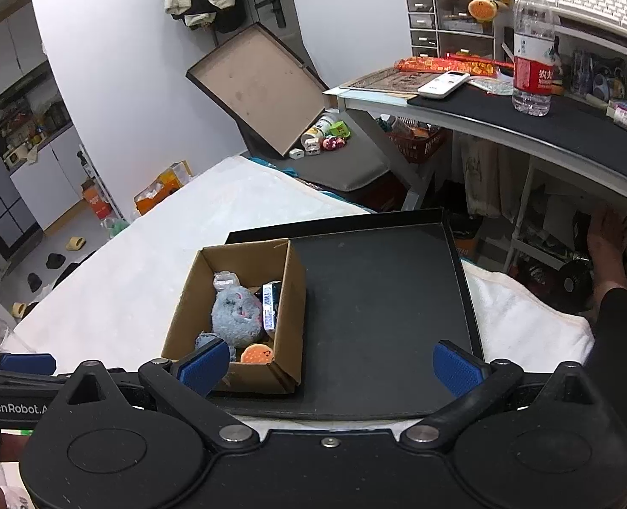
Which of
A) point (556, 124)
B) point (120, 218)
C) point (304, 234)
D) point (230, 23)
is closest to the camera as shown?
point (556, 124)

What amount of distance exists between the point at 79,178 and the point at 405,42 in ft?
8.663

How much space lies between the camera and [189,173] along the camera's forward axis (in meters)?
1.659

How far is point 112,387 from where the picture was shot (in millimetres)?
67

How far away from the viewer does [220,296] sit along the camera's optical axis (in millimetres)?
431

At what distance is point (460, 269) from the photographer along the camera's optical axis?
1.409 ft

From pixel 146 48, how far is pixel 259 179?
1.253 metres

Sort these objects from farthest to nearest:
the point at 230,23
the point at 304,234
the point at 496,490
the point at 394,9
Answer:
the point at 230,23, the point at 394,9, the point at 304,234, the point at 496,490

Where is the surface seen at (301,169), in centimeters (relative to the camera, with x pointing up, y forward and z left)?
(23.4, 85.2, 3.4)

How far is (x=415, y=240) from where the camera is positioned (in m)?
0.520

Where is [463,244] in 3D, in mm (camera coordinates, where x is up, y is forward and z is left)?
(33, 848, -435)

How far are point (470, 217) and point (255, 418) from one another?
0.738 m

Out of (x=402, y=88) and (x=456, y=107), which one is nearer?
(x=456, y=107)

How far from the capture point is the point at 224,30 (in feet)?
4.015

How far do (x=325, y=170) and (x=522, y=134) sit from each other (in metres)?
0.560

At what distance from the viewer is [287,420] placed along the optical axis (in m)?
0.348

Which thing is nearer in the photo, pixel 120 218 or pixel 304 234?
pixel 304 234

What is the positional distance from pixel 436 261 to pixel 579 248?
0.484 m

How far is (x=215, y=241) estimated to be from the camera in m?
0.650

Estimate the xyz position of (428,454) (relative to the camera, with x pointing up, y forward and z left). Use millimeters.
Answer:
(-38, 48, -21)

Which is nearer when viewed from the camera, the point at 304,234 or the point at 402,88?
the point at 402,88

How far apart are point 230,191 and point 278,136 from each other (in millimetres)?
256

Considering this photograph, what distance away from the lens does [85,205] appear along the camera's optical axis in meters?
2.167
